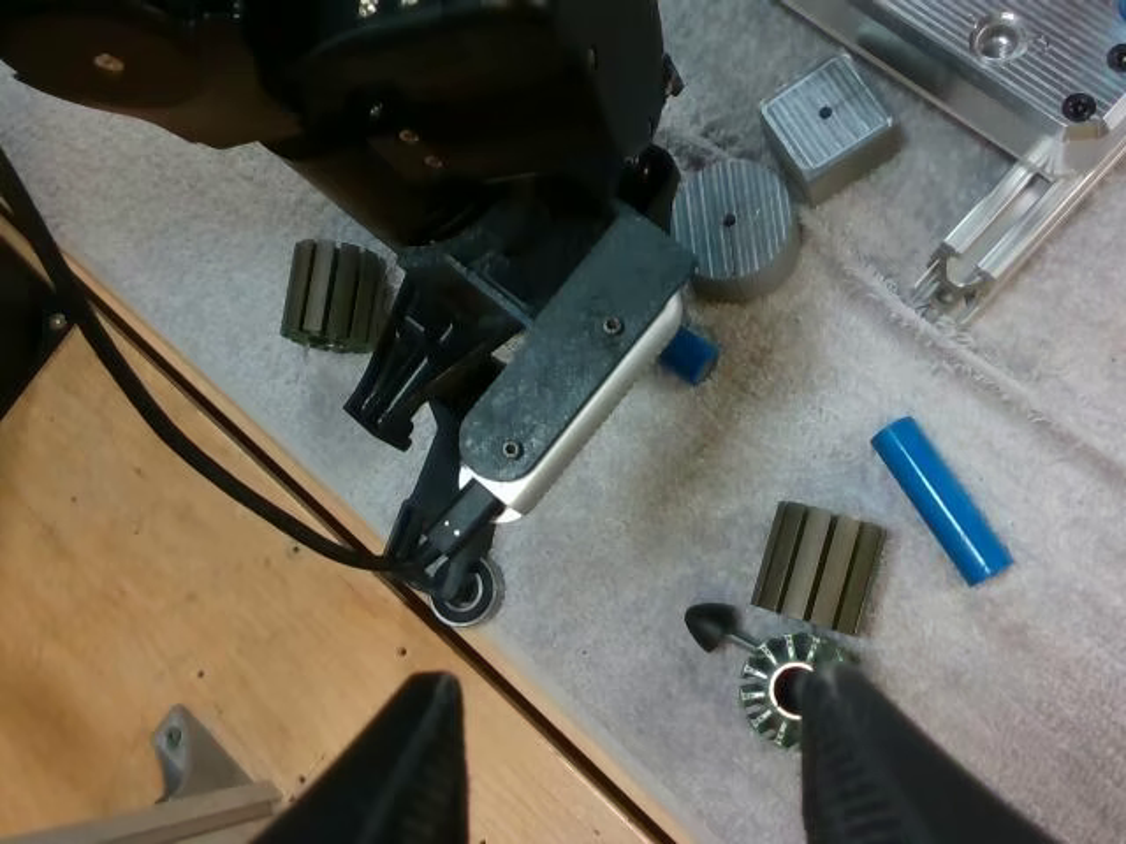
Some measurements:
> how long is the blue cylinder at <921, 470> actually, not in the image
around 0.064 m
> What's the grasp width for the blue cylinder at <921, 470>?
Looks like 0.017 m.
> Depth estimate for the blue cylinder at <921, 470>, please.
I'd say 0.395 m.
